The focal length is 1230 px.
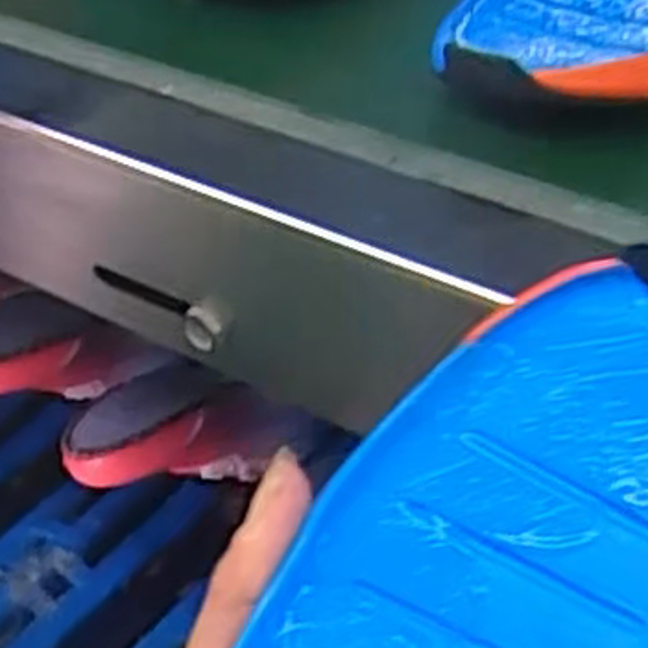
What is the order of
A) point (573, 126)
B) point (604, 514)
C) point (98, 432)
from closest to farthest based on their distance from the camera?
1. point (604, 514)
2. point (573, 126)
3. point (98, 432)

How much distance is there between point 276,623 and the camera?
0.279 m

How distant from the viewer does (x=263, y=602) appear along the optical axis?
27.8 centimetres

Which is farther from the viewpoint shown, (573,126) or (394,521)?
(573,126)

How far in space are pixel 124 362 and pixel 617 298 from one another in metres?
0.599

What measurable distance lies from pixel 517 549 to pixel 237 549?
2.52 inches

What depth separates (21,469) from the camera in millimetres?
860

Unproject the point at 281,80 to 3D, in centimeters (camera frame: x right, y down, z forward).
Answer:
(-1.4, -8.3, 41.8)

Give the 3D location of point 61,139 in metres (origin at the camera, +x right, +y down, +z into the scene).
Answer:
(-0.085, -0.060, 0.407)

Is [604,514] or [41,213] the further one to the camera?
[41,213]

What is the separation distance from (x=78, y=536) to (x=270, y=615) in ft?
1.843

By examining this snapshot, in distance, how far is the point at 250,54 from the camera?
442 millimetres

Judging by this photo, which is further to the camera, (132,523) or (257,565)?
(132,523)

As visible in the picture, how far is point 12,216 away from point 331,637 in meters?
0.235

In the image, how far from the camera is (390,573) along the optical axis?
277 mm

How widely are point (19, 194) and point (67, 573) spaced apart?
418 millimetres

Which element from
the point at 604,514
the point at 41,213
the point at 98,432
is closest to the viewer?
the point at 604,514

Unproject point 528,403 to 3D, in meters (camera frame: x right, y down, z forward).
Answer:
(0.046, 0.018, 0.275)

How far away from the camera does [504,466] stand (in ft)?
0.900

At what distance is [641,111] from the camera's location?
14.57 inches

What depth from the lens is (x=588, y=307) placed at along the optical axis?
0.888 feet

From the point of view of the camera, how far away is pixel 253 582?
0.283 metres

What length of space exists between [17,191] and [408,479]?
21.6 cm
